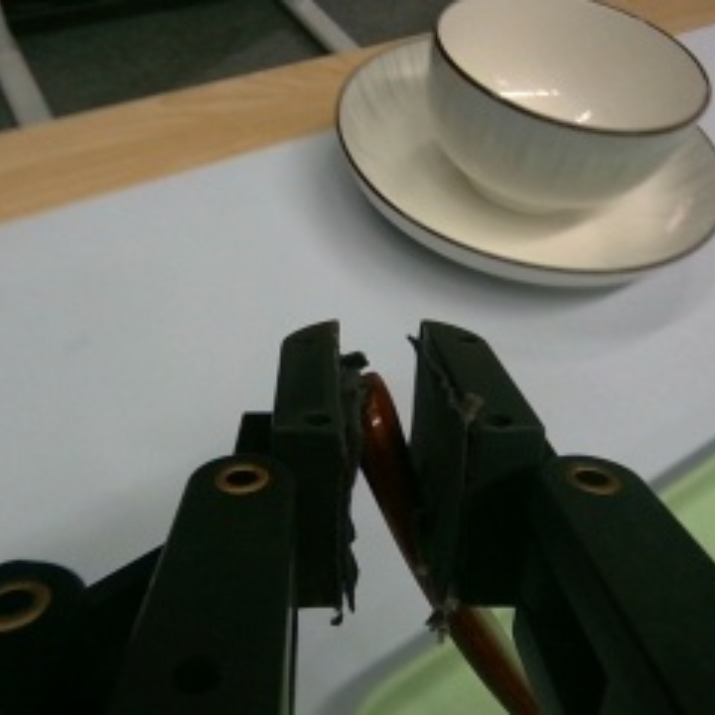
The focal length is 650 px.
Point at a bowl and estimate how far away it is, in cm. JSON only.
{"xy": [567, 87], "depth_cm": 30.8}
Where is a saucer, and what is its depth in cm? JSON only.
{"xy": [576, 248], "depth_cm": 29.1}
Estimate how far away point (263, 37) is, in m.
1.603
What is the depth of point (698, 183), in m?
0.295
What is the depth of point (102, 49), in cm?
151.3
